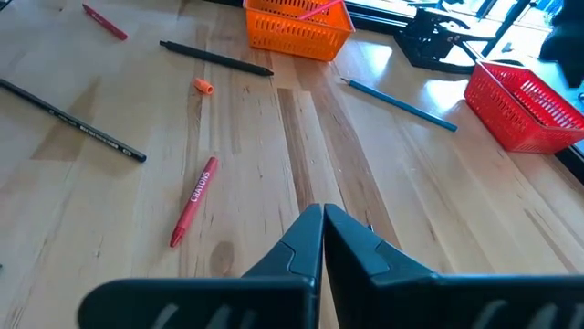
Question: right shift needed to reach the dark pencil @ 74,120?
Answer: nope

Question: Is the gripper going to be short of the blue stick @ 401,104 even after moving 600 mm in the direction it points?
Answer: nope

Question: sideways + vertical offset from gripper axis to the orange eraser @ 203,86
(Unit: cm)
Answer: left: 11.4 cm; up: 2.3 cm

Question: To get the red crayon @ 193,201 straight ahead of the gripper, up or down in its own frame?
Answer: down

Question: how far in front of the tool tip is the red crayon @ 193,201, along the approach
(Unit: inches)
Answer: 4.2 in

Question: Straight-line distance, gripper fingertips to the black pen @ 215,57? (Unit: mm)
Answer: 319 mm

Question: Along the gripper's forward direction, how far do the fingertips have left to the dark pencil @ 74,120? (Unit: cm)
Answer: 15.5 cm

